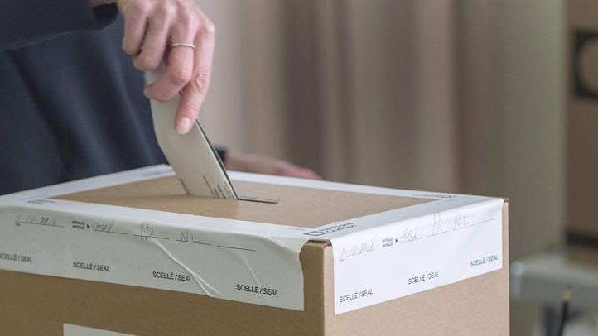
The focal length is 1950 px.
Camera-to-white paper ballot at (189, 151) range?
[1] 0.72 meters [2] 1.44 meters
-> 2
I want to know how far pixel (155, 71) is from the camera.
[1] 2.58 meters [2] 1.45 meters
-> 2
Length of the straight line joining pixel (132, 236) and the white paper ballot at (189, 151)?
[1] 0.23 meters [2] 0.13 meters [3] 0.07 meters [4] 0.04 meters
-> 2
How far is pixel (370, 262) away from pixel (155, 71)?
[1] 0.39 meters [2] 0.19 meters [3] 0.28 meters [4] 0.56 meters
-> 3
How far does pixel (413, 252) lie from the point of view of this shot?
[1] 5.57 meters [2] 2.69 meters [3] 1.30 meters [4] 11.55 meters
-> 3
